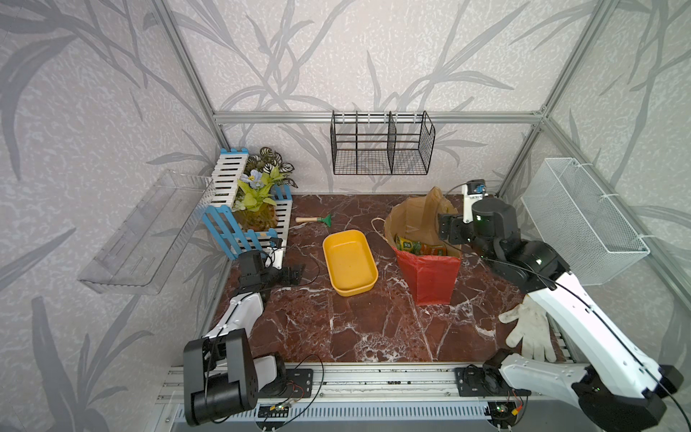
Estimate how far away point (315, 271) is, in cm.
98.8
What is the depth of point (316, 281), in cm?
95.9
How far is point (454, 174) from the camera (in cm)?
120.8
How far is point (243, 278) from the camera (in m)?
0.69
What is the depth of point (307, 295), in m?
0.93
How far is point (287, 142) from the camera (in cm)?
106.4
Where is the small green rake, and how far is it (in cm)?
(328, 220), 116.1 cm
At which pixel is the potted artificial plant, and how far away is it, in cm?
(257, 208), 92.3 cm
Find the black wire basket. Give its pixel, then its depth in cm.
(361, 143), 107.6 cm
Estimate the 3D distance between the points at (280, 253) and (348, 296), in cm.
27.9
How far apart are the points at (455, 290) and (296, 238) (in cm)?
63.9
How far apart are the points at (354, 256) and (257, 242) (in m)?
0.36
